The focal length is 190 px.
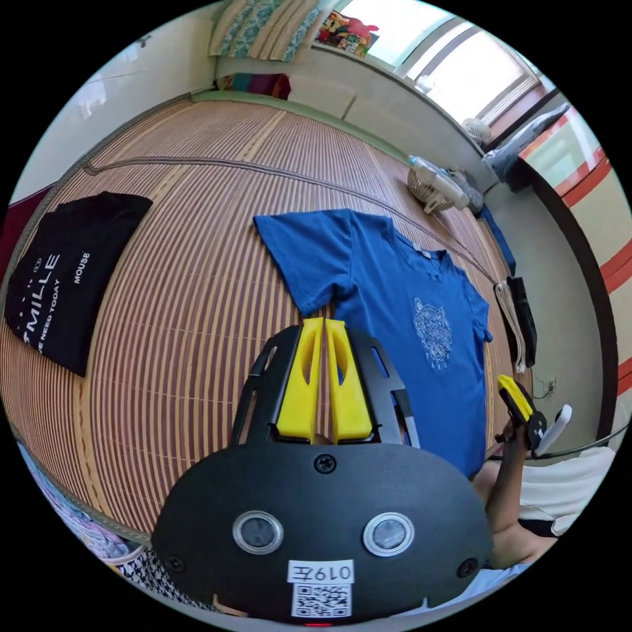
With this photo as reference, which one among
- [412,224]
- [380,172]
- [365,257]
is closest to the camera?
[365,257]

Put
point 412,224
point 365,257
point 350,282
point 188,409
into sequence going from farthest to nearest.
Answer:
point 412,224, point 365,257, point 350,282, point 188,409

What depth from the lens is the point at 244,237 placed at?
0.406m

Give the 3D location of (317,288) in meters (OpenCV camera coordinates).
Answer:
(-0.002, -0.071, 0.398)

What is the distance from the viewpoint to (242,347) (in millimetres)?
329

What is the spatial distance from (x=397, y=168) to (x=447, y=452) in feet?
5.934

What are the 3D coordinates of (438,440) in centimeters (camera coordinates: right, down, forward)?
(38.6, 38.4, 44.9)

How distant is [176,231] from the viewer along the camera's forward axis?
1.125 ft

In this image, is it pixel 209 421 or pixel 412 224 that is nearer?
pixel 209 421

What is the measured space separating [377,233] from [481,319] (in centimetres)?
71.2

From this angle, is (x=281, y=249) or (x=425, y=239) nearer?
(x=281, y=249)

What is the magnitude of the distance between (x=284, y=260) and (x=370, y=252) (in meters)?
0.261

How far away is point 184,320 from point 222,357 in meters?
0.103

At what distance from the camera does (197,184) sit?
405 millimetres

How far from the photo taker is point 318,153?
693 millimetres

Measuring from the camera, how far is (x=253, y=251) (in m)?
0.401

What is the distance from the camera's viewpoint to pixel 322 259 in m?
0.442

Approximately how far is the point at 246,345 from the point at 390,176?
1.282m

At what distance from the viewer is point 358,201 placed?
61.8 centimetres

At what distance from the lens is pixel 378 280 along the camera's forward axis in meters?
0.495

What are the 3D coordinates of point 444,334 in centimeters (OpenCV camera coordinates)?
(44.2, 4.7, 56.9)

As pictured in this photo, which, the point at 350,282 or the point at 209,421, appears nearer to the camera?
the point at 209,421

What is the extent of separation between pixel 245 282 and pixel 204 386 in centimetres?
22.3
